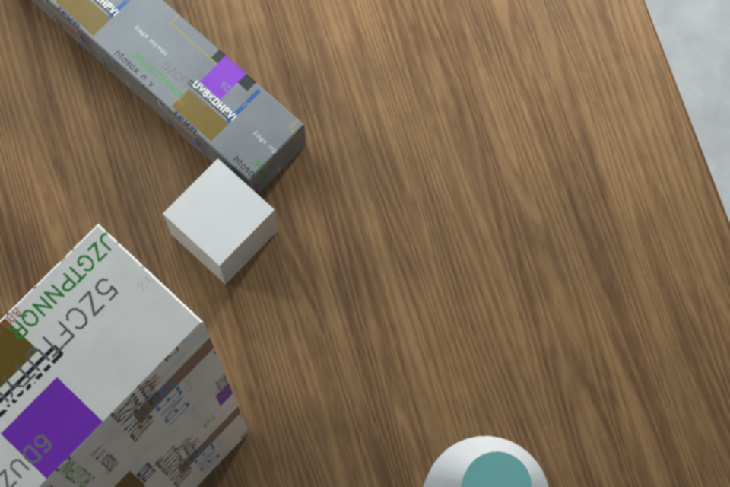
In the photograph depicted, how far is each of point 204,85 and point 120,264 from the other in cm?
30.3

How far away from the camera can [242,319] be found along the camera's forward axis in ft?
2.983

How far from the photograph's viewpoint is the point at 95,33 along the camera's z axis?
2.997 ft

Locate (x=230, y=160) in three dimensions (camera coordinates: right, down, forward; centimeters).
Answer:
(-7.5, -4.7, 89.5)

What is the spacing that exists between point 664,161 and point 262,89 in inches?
9.37

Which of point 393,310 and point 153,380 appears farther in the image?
point 393,310

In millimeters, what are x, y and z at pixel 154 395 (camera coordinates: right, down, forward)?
(-84, 60, 638)

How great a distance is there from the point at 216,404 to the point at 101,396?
15.4 centimetres

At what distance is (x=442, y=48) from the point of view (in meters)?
0.953

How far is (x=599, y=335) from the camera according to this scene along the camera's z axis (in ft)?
2.982

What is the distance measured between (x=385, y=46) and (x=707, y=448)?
0.299m

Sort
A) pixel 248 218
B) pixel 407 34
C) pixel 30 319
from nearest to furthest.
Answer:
pixel 30 319 → pixel 248 218 → pixel 407 34

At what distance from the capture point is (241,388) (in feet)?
2.950

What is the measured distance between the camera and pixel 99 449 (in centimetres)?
62.8

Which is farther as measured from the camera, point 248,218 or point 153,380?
point 248,218

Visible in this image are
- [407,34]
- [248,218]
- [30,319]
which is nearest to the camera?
[30,319]

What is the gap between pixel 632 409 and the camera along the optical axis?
0.898 metres

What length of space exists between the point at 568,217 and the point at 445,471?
234 millimetres

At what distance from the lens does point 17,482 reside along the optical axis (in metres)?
0.597

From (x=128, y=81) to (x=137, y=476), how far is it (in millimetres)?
284

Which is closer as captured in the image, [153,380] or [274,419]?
[153,380]

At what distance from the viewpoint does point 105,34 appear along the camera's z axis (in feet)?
2.997

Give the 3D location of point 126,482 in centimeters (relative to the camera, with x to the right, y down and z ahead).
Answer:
(-10.7, 10.7, 71.9)
